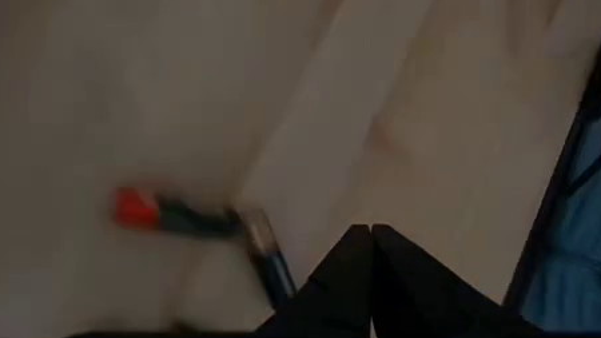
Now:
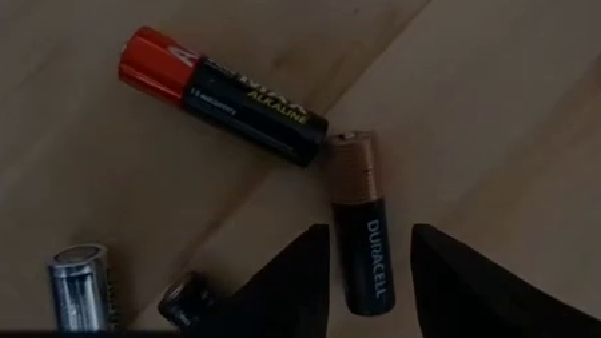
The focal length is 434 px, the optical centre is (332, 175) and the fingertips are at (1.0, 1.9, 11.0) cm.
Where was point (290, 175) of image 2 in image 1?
[222, 244]
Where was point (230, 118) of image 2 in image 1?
[186, 224]
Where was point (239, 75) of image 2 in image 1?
[185, 205]
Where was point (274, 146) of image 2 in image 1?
[211, 235]
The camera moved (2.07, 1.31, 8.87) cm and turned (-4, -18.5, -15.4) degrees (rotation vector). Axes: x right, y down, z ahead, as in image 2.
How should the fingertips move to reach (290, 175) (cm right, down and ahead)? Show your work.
Match in image 1: (222, 244)
Lens distortion: small
Without the rotation = (222, 244) rotated by (4, 18.5, 15.4) degrees = (353, 200)
Shift in x = 353 - 290 = 63 px
Pixels from centre = 353 - 332 = 21 px
Depth = (focal length * move right - pixels from centre * move ahead) / shift = (434 * 2.07 - 21 * 8.87) / 63 = (898.38 - 186.27) / 63 = 712.11 / 63 = 11.3 cm
Right of the camera = (x - centre x) * depth / focal length = (290 - 332) * 11.3 / 434 = -1.1 cm
Down from the camera = (y - centre y) * depth / focal length = (175 - 175) * 11.3 / 434 = 0.0 cm
From the fingertips = (right, down, depth) - fingertips = (-1.1, 0.0, 11.3) - (1.0, 1.9, 11.0) = (-2.1, -1.9, 0.3) cm
Between the fingers? maybe
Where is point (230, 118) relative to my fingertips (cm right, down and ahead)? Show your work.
Match in image 1: (186, 224)
Lens distortion: small
Without the rotation = (186, 224) rotated by (4, 18.5, 15.4) degrees = (327, 172)
Shift in x = 327 - 230 = 97 px
Pixels from centre = 327 - 332 = -5 px
Depth = (focal length * move right - pixels from centre * move ahead) / shift = (434 * 2.07 - (-5) * 8.87) / 97 = (898.38 - (-44.35)) / 97 = 942.73 / 97 = 9.7 cm
Right of the camera = (x - centre x) * depth / focal length = (230 - 332) * 9.7 / 434 = -2.3 cm
Down from the camera = (y - centre y) * depth / focal length = (118 - 175) * 9.7 / 434 = -1.3 cm
From the fingertips = (right, down, depth) - fingertips = (-2.3, -1.3, 9.7) - (1.0, 1.9, 11.0) = (-3.3, -3.2, -1.3) cm
Between the fingers? no
